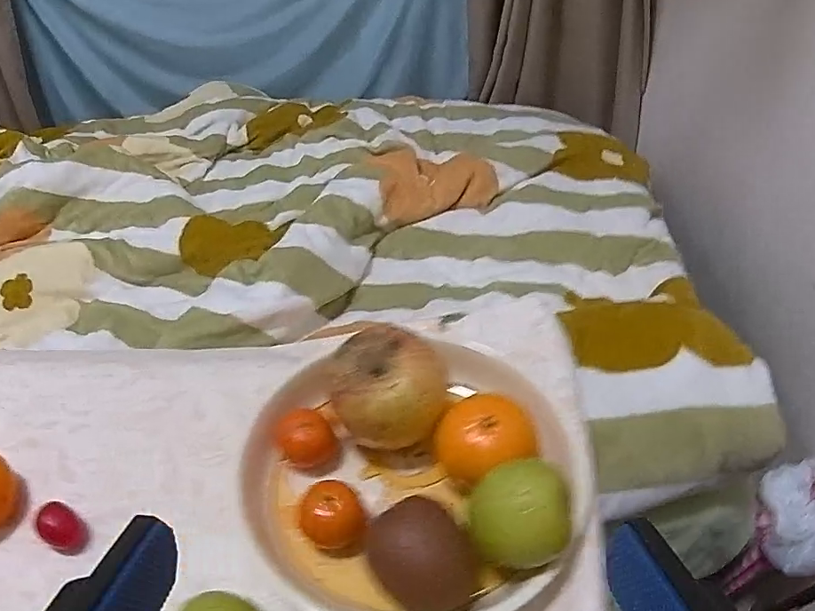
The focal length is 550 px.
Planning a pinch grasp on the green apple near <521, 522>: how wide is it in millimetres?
48

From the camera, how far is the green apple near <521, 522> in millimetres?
238

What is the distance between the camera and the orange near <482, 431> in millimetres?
286

